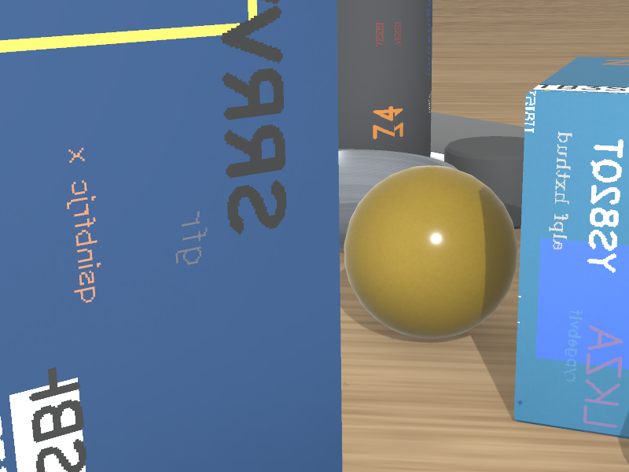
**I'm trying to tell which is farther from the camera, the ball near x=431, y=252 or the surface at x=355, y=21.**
the surface at x=355, y=21

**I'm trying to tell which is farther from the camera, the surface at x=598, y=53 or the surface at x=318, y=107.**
the surface at x=598, y=53

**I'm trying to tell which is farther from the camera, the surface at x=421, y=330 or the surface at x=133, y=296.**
the surface at x=421, y=330

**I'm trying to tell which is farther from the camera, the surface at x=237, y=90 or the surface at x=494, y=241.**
the surface at x=494, y=241

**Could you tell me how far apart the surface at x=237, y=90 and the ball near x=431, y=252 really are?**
9.5 cm

